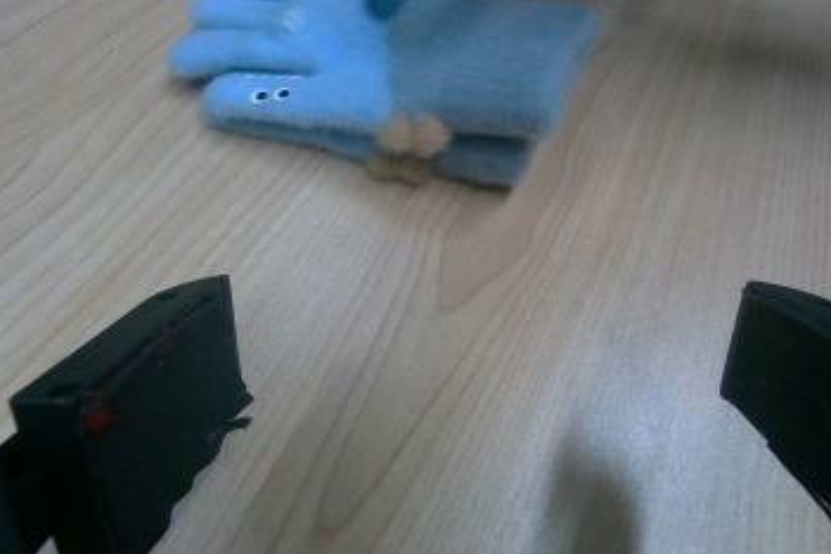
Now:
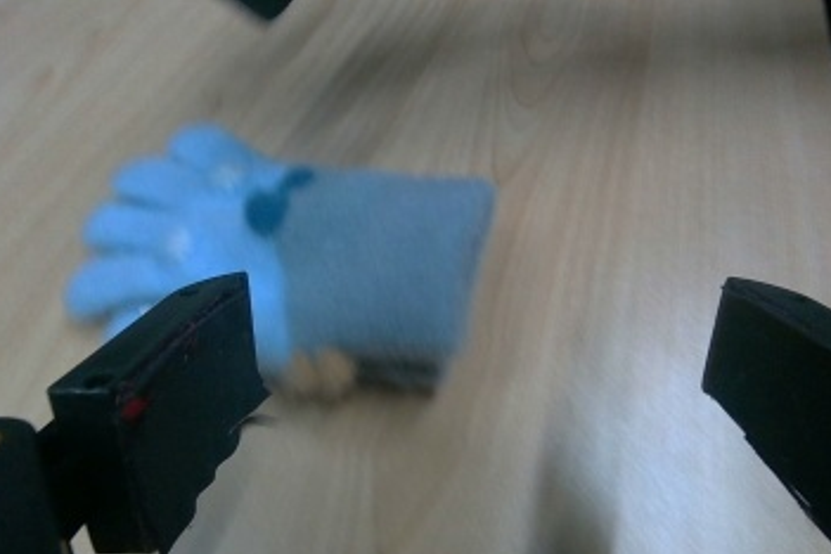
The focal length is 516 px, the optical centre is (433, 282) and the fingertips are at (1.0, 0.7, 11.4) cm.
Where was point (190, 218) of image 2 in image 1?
[305, 3]
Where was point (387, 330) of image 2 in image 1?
[492, 100]
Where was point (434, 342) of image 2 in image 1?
[535, 114]
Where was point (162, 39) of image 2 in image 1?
out of view
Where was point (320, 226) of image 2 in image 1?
[434, 18]
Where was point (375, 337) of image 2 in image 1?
[479, 106]
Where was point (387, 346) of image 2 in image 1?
[488, 118]
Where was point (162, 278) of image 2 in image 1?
[271, 45]
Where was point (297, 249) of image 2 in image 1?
[409, 34]
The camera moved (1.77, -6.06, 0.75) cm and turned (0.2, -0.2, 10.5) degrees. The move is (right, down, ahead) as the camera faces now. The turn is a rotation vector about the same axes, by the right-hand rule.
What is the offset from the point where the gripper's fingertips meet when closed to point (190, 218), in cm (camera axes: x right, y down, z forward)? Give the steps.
Same point in image 1: (305, 3)
Lens distortion: small
Without the rotation = (305, 3) rotated by (-0.2, 0.2, -10.5) degrees = (259, 33)
Parallax in y = 33 - 218 = -185 px
Pixels from centre = 33 - 282 = -249 px
Depth = (focal length · move down - pixels from centre · move ahead) / parallax = (516 · (-6.06) - (-249) · 0.75) / (-185) = (-3126.96 - (-186.75)) / (-185) = -2940.21 / (-185) = 15.9 cm
Right of the camera = (x - centre x) · depth / focal length = (190 - 433) · 15.9 / 516 = -7.5 cm
Down from the camera = (y - centre y) · depth / focal length = (218 - 282) · 15.9 / 516 = -2.0 cm
From the fingertips = (right, down, depth) - fingertips = (-7.5, -2.0, 15.9) - (1.0, 0.7, 11.4) = (-8.5, -2.7, 4.5) cm
If I closed now, would that point be between the fingertips? no
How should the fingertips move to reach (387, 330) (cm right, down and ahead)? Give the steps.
Same point in image 1: (492, 100)
Lens distortion: small
Without the rotation = (492, 100) rotated by (-0.2, 0.2, -10.5) degrees = (460, 94)
Parallax in y = 94 - 330 = -236 px
Pixels from centre = 94 - 282 = -188 px
Depth = (focal length · move down - pixels from centre · move ahead) / parallax = (516 · (-6.06) - (-188) · 0.75) / (-236) = (-3126.96 - (-141)) / (-236) = -2985.96 / (-236) = 12.7 cm
Right of the camera = (x - centre x) · depth / focal length = (387 - 433) · 12.7 / 516 = -1.1 cm
Down from the camera = (y - centre y) · depth / focal length = (330 - 282) · 12.7 / 516 = 1.2 cm
From the fingertips = (right, down, depth) - fingertips = (-1.1, 1.2, 12.7) - (1.0, 0.7, 11.4) = (-2.1, 0.5, 1.3) cm
If I closed now, would that point be between the fingertips? maybe
